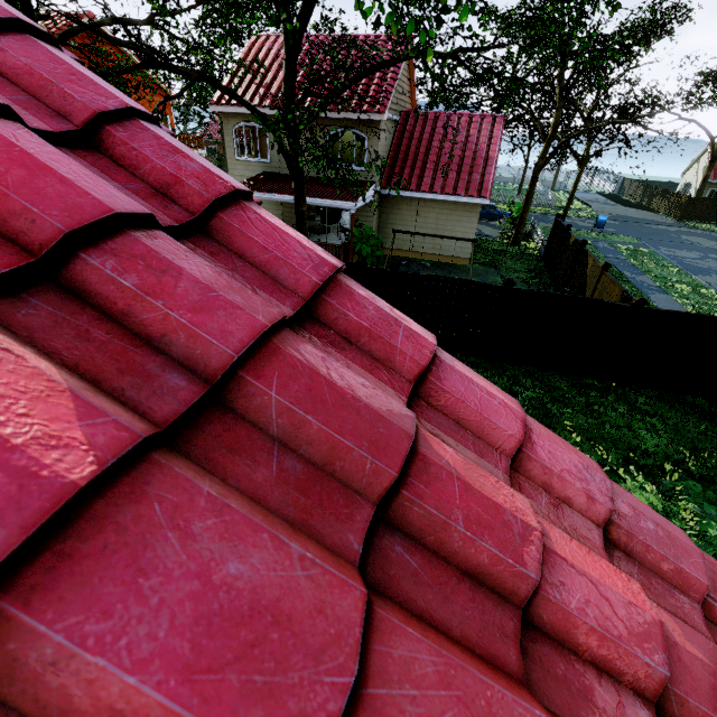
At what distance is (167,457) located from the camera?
697 mm

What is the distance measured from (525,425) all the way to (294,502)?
1111mm

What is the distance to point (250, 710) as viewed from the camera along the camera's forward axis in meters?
0.49

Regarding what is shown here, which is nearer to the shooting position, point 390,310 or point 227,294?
point 227,294

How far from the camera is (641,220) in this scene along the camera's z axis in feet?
115

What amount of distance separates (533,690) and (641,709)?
0.39 metres

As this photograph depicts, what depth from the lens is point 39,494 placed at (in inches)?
19.6

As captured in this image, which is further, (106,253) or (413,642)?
(106,253)

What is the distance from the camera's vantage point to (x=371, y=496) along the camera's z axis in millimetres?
914

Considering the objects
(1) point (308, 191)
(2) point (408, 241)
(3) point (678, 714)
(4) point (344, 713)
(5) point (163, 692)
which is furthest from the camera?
(2) point (408, 241)

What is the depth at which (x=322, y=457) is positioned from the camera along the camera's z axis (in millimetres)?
910

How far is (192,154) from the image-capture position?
1.42 meters

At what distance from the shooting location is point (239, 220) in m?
1.34

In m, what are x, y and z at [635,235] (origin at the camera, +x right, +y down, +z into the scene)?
(22.02, -9.74, 28.47)

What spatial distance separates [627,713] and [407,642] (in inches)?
30.4

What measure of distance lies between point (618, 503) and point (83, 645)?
1849 millimetres

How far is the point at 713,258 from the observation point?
23625 millimetres

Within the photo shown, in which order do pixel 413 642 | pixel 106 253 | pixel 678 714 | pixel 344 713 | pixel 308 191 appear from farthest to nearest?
pixel 308 191, pixel 678 714, pixel 106 253, pixel 413 642, pixel 344 713

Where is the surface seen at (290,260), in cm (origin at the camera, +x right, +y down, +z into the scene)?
(-25, -36, 133)

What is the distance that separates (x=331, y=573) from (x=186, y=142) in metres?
32.6

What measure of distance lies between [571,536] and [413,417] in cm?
81

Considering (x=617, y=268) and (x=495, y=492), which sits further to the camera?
(x=617, y=268)

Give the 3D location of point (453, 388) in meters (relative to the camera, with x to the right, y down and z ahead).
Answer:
(0.37, 0.12, 1.42)
